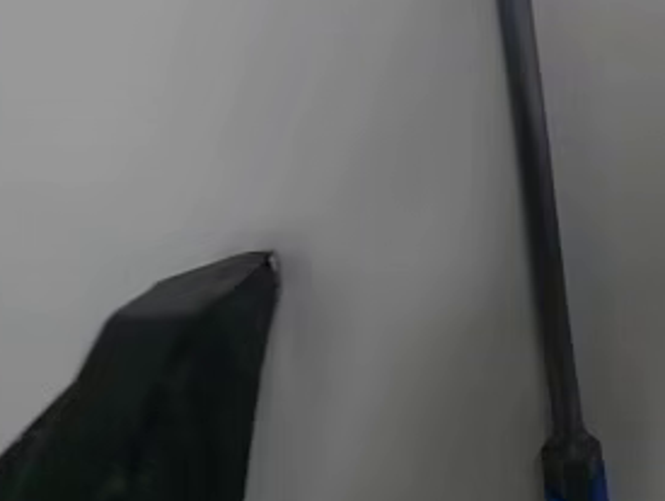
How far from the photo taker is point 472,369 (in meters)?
0.105

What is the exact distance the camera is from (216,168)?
0.341ft

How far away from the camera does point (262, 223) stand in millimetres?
104

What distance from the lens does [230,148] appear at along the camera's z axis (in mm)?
103

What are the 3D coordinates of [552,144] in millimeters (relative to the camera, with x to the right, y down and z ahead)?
(24, -11, 98)

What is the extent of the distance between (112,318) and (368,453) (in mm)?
39

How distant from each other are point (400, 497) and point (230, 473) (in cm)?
3.0

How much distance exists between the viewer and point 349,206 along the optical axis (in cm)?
10.3

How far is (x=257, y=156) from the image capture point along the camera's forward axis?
0.338ft

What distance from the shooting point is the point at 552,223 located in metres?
0.098

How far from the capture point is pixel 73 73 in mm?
104

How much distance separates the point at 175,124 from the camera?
0.340 feet

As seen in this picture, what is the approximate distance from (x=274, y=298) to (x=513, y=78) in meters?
0.034

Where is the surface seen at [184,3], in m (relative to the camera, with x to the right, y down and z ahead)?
(-0.015, -0.026, 0.100)

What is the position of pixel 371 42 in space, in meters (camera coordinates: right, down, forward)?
(0.004, -0.022, 0.098)

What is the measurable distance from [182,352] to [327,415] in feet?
0.119

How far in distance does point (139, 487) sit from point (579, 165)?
2.19 inches

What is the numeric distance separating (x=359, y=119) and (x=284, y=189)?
1.1cm
